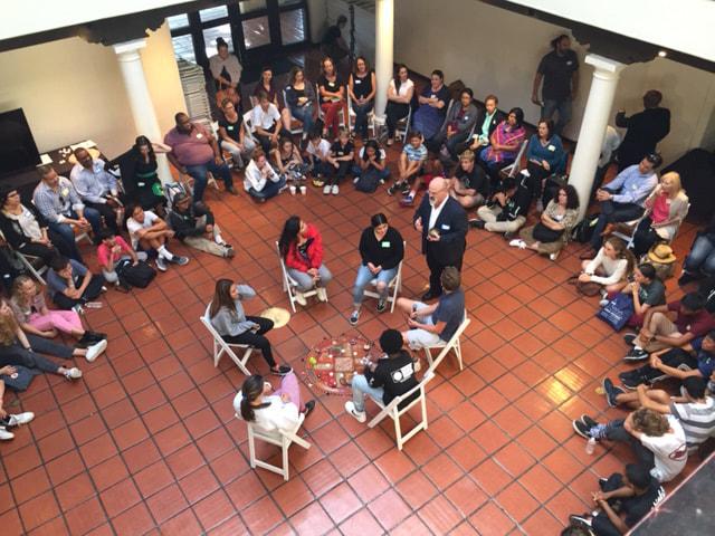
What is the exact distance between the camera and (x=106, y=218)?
838 cm

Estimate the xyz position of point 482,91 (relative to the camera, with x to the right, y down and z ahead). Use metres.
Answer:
(2.34, -3.32, 11.48)

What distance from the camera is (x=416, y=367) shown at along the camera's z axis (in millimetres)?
5609

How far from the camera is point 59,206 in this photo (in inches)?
309

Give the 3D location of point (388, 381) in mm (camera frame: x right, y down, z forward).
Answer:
(272, 1004, 5414)

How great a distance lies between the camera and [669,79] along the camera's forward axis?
878 centimetres

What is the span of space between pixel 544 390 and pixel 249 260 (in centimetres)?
413

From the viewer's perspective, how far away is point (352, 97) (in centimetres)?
1029

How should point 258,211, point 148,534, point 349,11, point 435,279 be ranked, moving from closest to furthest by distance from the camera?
1. point 148,534
2. point 435,279
3. point 258,211
4. point 349,11

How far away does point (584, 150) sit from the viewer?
7.77 meters

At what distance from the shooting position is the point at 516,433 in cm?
602

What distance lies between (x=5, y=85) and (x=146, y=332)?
431 cm

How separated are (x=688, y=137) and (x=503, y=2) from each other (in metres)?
3.57

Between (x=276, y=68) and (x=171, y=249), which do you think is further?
(x=276, y=68)

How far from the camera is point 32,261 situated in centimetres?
789

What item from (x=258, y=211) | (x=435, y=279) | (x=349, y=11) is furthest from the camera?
(x=349, y=11)

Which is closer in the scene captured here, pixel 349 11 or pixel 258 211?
pixel 258 211

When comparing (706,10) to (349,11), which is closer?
(706,10)

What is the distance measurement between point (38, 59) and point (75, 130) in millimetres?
1134

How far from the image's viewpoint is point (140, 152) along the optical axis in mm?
8195

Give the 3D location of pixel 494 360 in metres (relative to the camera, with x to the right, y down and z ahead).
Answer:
(1.51, 1.02, 6.75)

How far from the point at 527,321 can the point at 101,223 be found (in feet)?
18.8

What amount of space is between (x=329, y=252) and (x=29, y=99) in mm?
4908
